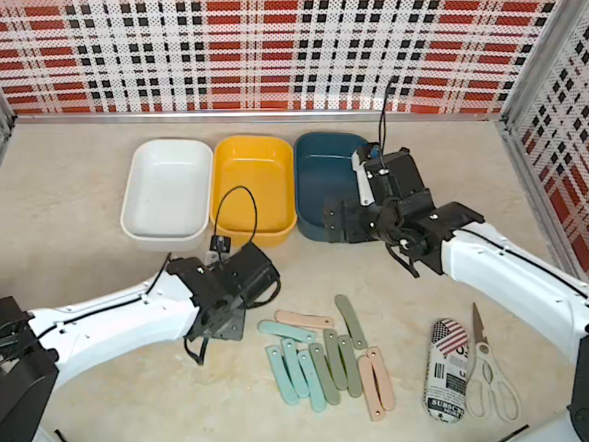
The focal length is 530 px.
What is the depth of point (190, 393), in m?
0.85
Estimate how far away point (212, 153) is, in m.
1.09
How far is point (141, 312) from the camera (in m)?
0.54
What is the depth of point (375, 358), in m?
0.88
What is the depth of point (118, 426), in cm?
83.3
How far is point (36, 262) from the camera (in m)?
0.99
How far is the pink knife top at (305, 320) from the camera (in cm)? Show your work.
Endpoints: (274, 315), (336, 324)
Physical span ≈ 10.5 cm
Span in the image = sqrt((336 - 274)^2 + (324 - 315)^2) = 63 px
Distance from the camera = focal length * physical span / span in the image = 530 * 10.5 / 63 = 88.3 cm
